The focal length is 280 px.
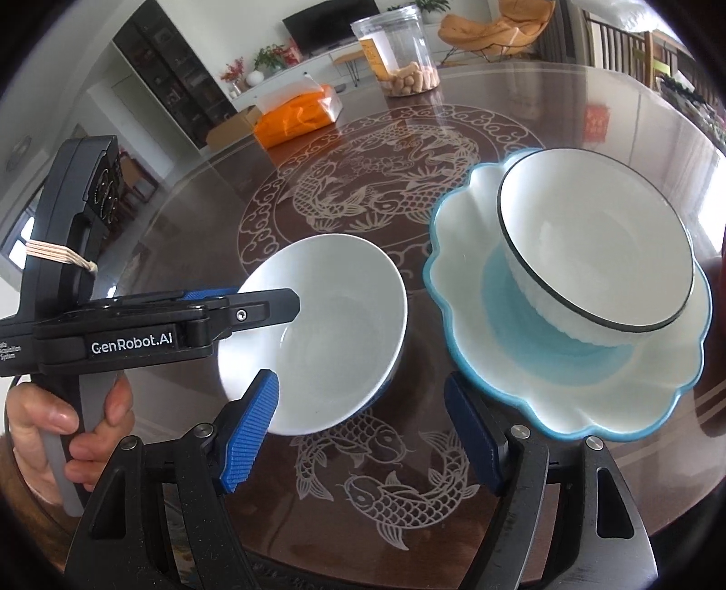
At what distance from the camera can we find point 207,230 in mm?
363

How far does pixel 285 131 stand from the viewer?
15.72 inches

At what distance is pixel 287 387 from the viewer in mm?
159

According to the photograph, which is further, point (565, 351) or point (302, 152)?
point (302, 152)

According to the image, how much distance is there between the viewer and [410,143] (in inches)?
11.17

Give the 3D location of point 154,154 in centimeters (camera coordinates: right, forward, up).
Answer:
(-306.8, 295.6, 219.2)

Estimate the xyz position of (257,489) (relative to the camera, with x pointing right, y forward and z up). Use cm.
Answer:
(-7.0, 15.4, -13.2)

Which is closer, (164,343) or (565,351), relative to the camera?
(164,343)

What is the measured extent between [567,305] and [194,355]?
0.450ft

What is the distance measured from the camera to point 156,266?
1.297ft

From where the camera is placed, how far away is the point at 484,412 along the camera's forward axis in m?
0.08

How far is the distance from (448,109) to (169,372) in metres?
0.47

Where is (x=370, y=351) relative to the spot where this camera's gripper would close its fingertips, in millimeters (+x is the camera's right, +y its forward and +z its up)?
(5, 26, 8)

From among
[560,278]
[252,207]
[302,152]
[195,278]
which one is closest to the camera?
[560,278]

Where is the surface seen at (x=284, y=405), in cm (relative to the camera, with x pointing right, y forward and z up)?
(-4.1, 14.6, -5.9)

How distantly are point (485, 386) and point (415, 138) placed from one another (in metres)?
0.30

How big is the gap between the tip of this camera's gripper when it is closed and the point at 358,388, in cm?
2.1

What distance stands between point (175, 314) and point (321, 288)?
0.10 metres

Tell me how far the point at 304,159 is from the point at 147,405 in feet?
1.24

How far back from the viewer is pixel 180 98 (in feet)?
6.85

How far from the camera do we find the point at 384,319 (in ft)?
0.49

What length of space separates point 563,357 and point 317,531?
0.18m

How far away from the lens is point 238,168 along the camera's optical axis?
451mm

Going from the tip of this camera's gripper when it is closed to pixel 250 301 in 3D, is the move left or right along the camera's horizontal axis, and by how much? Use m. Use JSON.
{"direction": "left", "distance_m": 0.055}

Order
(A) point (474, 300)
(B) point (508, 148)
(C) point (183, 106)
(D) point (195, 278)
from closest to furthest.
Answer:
(A) point (474, 300)
(B) point (508, 148)
(D) point (195, 278)
(C) point (183, 106)

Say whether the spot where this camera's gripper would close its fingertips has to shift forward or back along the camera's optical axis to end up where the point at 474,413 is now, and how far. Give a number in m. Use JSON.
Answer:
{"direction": "back", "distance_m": 0.046}
